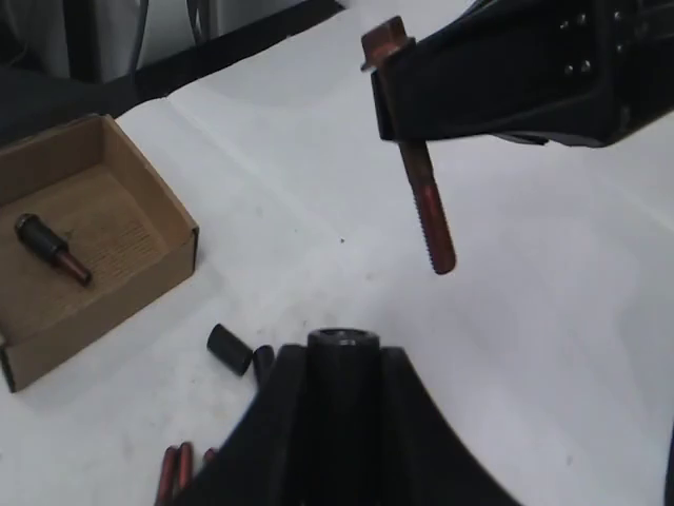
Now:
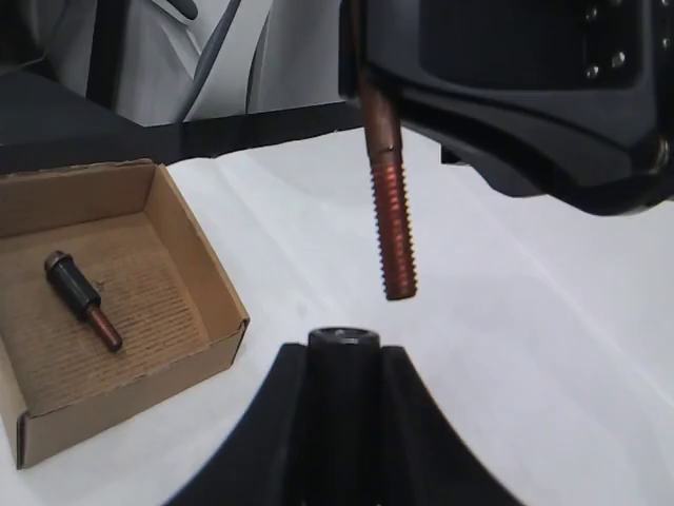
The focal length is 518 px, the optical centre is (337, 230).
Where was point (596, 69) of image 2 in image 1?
moved
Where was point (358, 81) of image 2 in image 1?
moved
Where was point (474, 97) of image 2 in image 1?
moved
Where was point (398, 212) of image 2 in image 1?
moved
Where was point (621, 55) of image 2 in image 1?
moved
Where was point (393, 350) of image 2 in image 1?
on the gripper
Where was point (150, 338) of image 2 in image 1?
[119, 270]
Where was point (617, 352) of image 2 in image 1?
[573, 210]
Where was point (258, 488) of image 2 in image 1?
on the gripper
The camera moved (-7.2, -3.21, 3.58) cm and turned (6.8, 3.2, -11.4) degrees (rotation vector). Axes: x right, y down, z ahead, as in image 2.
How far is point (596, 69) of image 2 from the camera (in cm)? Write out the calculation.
Same point in image 1: it moved, so can't triangulate
Estimated depth ≈ 13.1 cm
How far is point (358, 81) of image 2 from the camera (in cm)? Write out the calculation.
Same point in image 1: it moved, so can't triangulate
Estimated depth ≈ 13.1 cm
